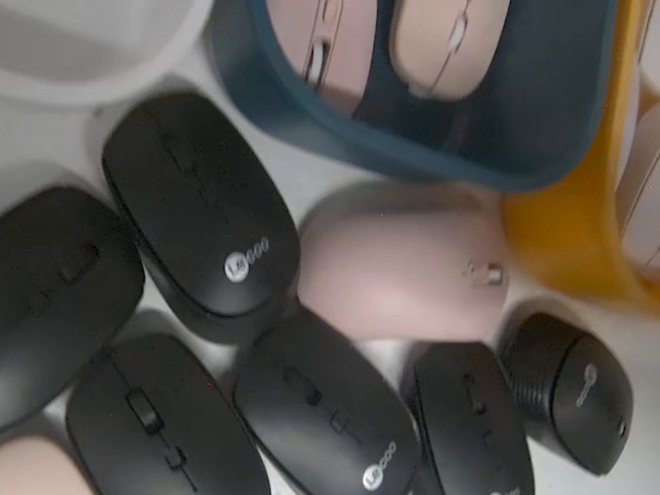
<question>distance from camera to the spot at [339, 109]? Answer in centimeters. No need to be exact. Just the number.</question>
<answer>24</answer>
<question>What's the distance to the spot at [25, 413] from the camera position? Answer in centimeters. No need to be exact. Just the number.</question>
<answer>16</answer>
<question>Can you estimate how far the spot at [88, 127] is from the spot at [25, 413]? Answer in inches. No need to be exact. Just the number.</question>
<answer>4</answer>
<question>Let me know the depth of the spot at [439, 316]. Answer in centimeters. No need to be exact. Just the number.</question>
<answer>25</answer>
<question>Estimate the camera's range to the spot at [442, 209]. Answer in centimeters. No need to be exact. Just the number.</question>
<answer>26</answer>
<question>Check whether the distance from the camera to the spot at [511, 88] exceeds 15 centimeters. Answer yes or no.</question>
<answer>Yes</answer>
